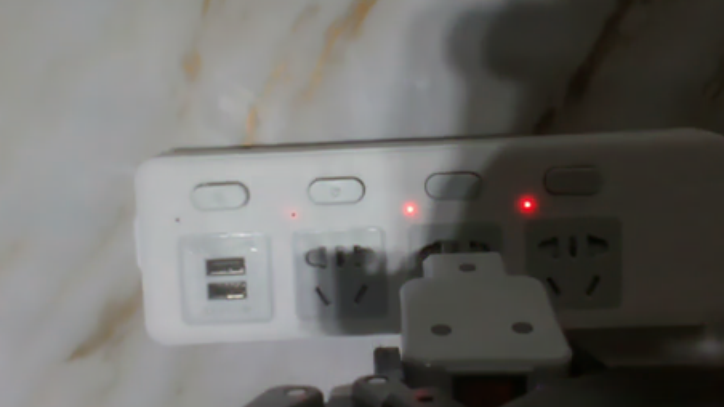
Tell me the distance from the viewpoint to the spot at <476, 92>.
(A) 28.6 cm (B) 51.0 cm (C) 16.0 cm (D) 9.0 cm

A

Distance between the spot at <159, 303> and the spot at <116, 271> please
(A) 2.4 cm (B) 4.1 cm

B

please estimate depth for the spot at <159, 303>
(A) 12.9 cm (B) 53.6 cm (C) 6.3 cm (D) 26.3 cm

D

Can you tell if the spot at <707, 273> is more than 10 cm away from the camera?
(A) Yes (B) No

A

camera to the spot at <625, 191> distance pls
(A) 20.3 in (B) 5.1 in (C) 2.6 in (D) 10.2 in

D

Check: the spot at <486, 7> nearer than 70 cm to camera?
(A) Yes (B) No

A

